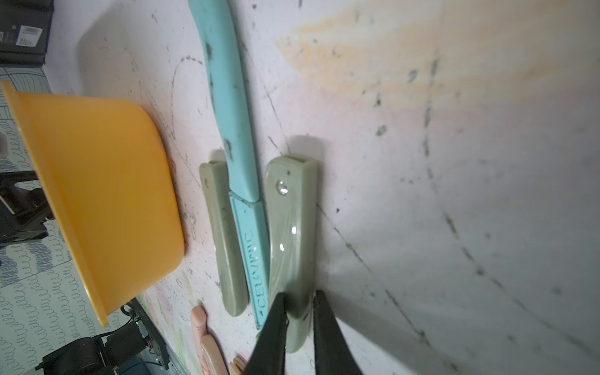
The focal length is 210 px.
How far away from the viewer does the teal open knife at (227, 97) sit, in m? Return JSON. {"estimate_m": 0.087}
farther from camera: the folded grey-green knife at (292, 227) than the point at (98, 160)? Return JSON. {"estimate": false}
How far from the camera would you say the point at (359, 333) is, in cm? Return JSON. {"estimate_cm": 8.9}
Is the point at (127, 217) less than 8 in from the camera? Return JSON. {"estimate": true}
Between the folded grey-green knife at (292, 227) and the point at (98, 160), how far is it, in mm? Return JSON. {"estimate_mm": 130}
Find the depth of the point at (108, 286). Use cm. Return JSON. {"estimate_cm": 13.7}
